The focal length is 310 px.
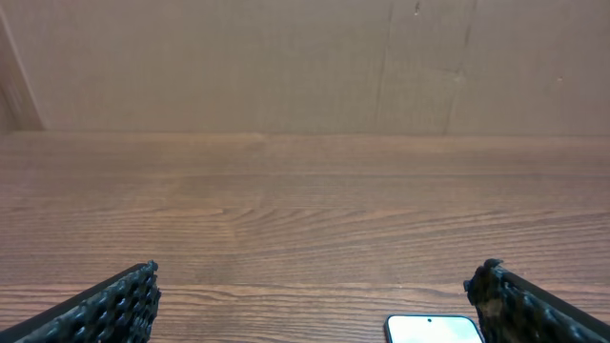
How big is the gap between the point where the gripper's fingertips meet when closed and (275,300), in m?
0.212

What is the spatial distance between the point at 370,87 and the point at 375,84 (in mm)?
10

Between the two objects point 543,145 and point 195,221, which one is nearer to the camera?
point 195,221

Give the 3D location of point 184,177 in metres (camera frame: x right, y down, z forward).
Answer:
(-0.184, 0.009, 0.470)

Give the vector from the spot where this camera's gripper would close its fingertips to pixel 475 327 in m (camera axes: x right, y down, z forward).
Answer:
(0.143, 0.097, 0.163)

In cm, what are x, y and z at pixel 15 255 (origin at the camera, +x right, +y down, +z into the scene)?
(-31.2, 9.0, 33.0)

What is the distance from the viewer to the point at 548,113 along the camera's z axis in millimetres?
613

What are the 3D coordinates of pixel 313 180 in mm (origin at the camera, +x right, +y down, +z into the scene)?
(11, 13, 470)

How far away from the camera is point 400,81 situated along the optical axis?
0.582 metres

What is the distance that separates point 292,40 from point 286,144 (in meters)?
0.184

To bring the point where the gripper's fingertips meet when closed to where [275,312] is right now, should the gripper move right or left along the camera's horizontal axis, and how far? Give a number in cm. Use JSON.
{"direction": "left", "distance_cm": 2.6}

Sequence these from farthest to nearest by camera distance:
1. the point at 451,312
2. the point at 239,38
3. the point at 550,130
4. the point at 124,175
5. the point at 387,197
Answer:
1. the point at 550,130
2. the point at 239,38
3. the point at 124,175
4. the point at 387,197
5. the point at 451,312

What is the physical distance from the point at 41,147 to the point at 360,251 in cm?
59.2

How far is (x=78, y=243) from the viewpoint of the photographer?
34.6 cm

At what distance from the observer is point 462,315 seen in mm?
274

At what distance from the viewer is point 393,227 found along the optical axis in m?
0.378

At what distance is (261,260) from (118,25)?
49.0 centimetres

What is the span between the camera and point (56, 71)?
1.861 ft

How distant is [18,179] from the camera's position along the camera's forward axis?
46.0cm

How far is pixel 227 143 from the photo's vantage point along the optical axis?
576 mm

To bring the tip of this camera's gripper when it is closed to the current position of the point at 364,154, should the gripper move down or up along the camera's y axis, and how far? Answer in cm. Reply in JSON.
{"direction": "up", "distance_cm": 6.4}

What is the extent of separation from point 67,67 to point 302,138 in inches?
17.85

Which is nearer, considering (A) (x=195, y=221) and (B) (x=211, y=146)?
(A) (x=195, y=221)

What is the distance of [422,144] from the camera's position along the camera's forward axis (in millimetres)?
588

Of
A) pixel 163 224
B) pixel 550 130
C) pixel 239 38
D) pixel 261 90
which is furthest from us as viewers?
pixel 550 130

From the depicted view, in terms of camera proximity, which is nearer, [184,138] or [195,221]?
[195,221]

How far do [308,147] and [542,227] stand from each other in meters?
0.364
